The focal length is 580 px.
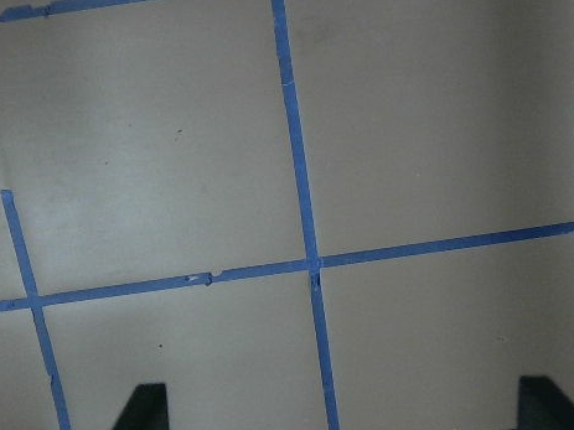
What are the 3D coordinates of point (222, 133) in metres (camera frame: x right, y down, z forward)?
(-0.053, -0.067, 0.471)

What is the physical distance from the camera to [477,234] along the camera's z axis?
49.4cm

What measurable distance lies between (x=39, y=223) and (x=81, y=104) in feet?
0.36

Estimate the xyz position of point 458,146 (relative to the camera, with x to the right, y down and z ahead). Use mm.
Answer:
(142, -56, 473)

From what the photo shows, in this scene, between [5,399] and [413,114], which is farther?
[5,399]

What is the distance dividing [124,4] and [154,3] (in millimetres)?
23

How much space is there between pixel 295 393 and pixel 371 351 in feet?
0.26

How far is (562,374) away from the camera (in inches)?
20.88

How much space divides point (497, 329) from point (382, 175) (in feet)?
0.58

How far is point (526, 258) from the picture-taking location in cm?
49.9

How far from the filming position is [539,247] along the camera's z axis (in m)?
0.50

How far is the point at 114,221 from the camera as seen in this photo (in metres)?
0.49

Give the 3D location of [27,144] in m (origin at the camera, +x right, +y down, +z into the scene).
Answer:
(-0.212, -0.058, 0.474)

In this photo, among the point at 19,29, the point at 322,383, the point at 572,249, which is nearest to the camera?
the point at 19,29

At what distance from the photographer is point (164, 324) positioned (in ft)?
1.70

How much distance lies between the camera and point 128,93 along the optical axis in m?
0.46

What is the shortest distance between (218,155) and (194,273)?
0.350 ft

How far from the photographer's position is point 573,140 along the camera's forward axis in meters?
0.47

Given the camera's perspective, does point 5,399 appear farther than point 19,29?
Yes

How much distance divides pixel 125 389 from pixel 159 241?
0.483 ft

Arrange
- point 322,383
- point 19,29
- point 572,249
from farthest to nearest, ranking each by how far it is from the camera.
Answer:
point 322,383 → point 572,249 → point 19,29

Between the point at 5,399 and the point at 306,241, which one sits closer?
the point at 306,241

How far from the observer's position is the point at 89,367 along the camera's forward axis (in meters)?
0.53
